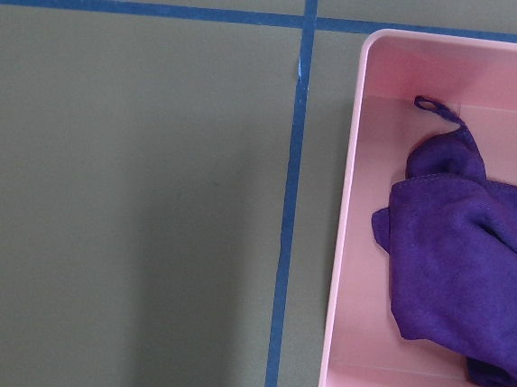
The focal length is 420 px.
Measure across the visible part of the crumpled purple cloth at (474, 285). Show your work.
Real size ≈ 20.0 cm
Edges: (474, 139), (474, 382)
Size in pixels = 382 - 139 = 243 px
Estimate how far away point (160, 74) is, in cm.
35.0
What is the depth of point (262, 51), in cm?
34.6
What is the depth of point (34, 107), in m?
0.36
